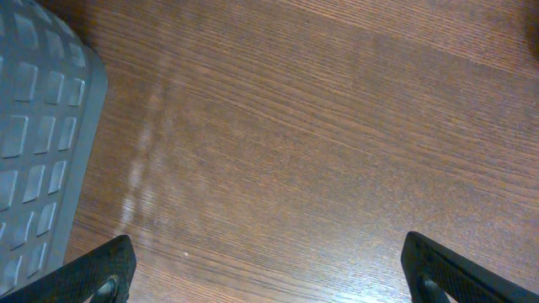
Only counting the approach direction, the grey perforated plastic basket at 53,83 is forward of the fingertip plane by 11.6 centimetres.
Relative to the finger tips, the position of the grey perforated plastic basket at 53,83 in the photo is higher.
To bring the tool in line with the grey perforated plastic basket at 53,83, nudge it left.
